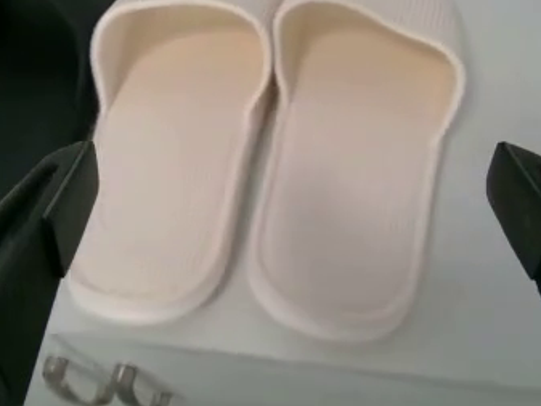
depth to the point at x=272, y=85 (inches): 12.5
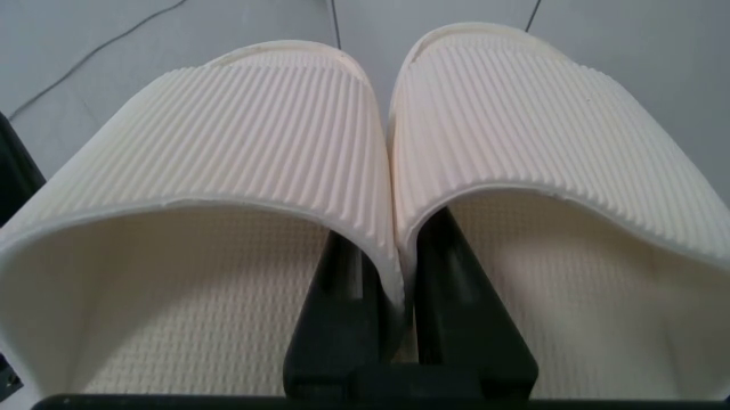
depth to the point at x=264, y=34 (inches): 43.1
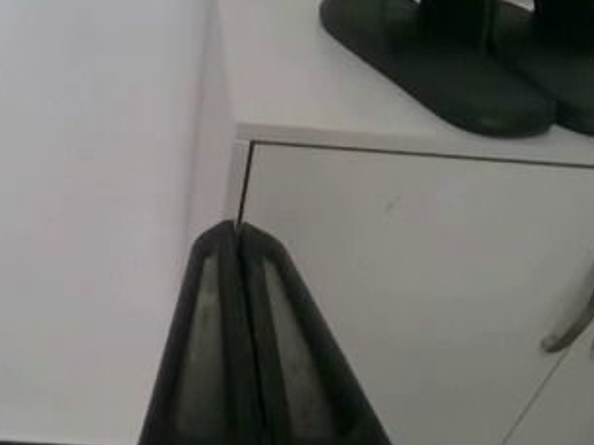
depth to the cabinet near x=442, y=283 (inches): 18.1
